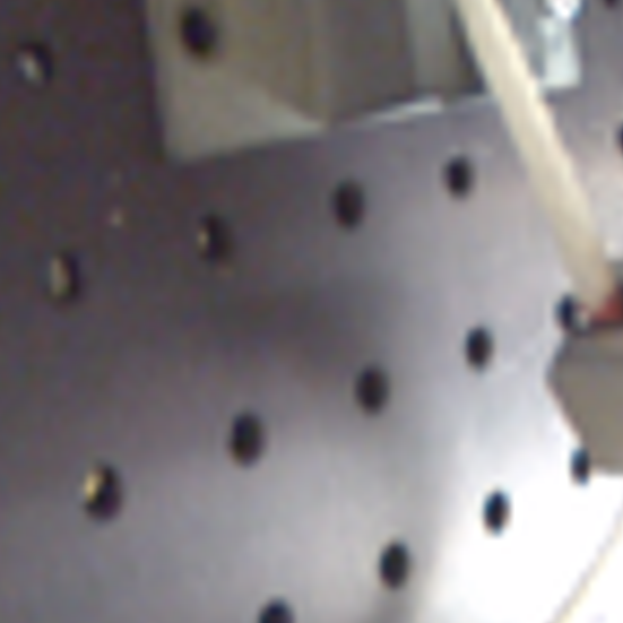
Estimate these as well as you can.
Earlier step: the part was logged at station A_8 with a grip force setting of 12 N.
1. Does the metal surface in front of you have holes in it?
Yes, the surface has rows of dark holes across it.
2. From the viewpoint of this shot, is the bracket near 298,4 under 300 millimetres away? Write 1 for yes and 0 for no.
1
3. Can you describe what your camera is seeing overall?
You are looking at a grey metal surface with rows of dark round holes, like a perforated mounting plate. A pale metal piece sits at the top, and a cream-coloured rod or cable runs down towards a greyish part at the right edge. The image is blurry, and the lower right is brightly lit.
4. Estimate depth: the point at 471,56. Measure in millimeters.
147
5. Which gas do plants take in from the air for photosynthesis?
Carbon dioxide
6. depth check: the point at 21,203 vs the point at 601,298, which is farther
point at 601,298
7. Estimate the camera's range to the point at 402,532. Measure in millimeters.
164
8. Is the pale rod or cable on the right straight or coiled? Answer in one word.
Straight
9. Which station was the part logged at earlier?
The part was logged at station A_8.
